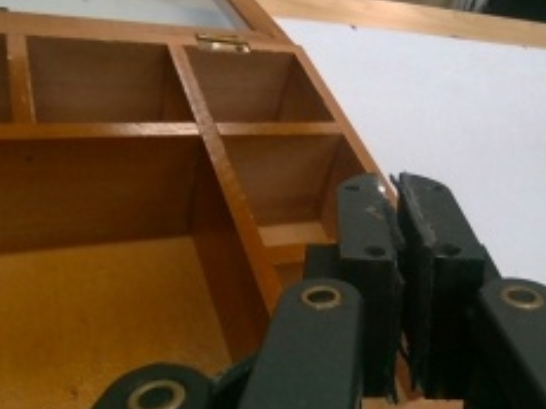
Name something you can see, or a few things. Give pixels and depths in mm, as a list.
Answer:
- brass hinge (223, 41): 258 mm

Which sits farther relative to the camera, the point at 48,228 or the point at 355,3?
the point at 355,3

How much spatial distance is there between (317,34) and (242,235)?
0.877 feet

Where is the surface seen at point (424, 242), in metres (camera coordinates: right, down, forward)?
(0.025, 0.006, 0.081)

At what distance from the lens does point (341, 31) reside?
40.9 cm

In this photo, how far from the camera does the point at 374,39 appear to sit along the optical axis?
0.415 metres

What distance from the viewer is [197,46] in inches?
9.73

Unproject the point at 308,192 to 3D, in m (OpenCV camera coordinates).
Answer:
(0.018, -0.006, 0.245)

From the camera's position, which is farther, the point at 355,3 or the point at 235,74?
the point at 355,3

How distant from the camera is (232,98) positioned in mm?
273

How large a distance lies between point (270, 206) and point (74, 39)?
0.359ft

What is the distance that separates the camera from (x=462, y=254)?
0.076 meters

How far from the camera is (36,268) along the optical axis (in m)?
0.204

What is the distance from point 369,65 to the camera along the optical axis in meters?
0.384

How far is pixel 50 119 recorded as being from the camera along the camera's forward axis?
0.249 meters

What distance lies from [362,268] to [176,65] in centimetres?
17.7

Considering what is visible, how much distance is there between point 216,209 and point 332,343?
0.136 metres

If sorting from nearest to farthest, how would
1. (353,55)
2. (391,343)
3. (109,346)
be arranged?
(391,343)
(109,346)
(353,55)
